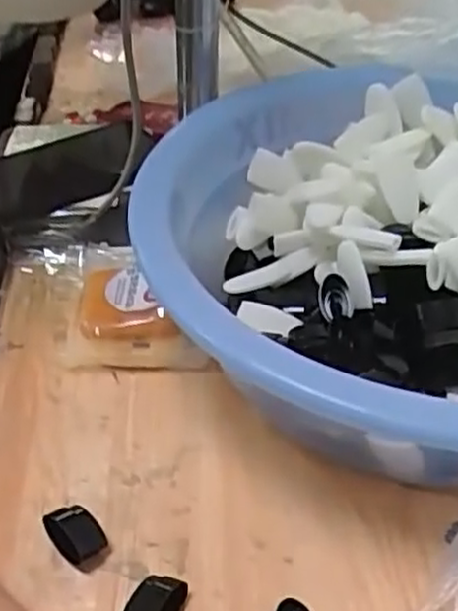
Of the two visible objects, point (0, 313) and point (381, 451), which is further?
point (0, 313)

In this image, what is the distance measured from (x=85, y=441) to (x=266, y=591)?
140mm

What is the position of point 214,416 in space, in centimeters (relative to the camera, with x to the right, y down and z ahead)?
(-0.9, 6.7, 44.0)

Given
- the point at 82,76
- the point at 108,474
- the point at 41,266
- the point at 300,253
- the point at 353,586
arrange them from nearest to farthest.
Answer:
1. the point at 353,586
2. the point at 108,474
3. the point at 300,253
4. the point at 41,266
5. the point at 82,76

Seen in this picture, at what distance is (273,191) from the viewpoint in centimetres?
52.5

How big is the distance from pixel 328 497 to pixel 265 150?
0.839 feet

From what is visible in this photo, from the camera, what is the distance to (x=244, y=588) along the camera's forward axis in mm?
356

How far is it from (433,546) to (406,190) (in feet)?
0.80

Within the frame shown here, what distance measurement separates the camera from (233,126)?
1.665 feet

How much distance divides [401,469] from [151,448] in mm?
141

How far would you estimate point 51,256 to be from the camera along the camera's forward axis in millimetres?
557

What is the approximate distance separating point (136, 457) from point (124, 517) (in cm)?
4.3

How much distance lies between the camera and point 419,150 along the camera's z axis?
1.752ft

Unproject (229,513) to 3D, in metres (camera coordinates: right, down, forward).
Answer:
(0.001, 0.111, 0.387)

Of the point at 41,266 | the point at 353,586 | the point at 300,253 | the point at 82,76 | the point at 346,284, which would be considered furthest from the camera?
the point at 82,76

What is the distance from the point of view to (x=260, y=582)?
0.36 m

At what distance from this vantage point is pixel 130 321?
1.504 ft

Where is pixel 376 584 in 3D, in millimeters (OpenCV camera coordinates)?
(73, 138, 357)

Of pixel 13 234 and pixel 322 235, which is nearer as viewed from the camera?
pixel 322 235

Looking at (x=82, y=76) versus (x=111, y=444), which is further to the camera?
(x=82, y=76)

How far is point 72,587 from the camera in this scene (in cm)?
35.6

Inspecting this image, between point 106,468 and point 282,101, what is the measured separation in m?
0.30

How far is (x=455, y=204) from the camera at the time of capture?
0.48 metres
